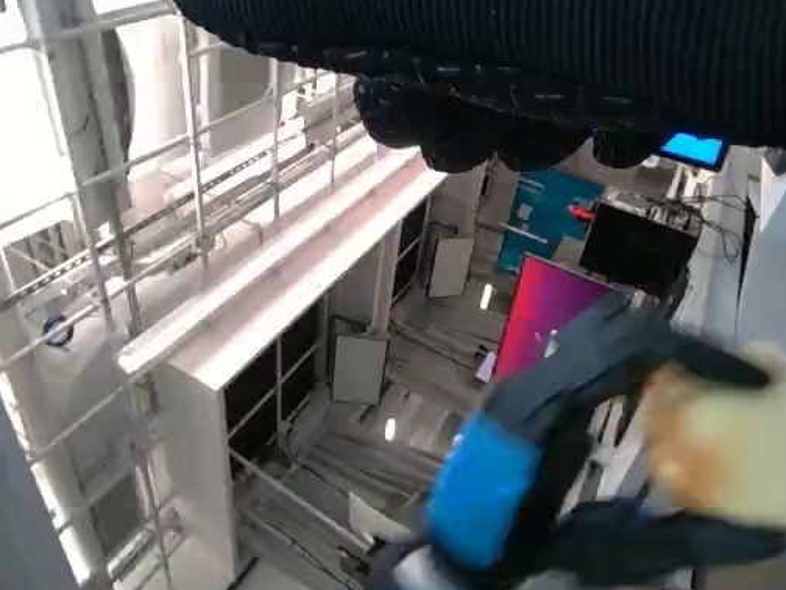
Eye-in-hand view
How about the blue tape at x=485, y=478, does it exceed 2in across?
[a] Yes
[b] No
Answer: b
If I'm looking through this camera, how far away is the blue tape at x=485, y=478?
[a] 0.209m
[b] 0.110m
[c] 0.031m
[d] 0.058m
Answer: a
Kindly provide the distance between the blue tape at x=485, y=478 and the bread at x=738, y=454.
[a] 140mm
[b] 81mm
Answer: b
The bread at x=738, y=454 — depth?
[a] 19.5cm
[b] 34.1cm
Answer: a
